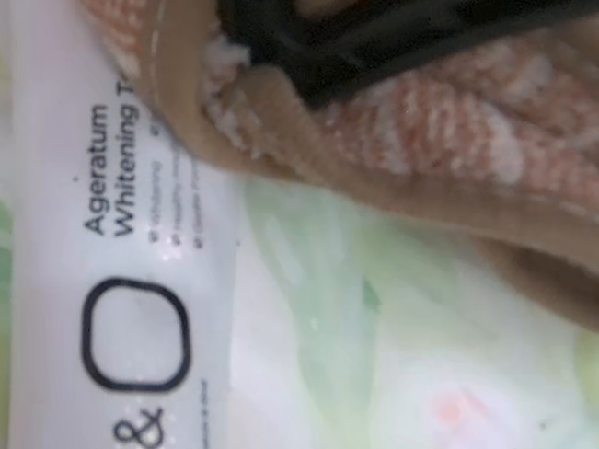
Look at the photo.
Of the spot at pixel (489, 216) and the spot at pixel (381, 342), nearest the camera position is the spot at pixel (489, 216).
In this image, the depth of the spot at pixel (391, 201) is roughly 9.2 cm.
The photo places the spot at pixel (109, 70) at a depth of 8.9 cm.
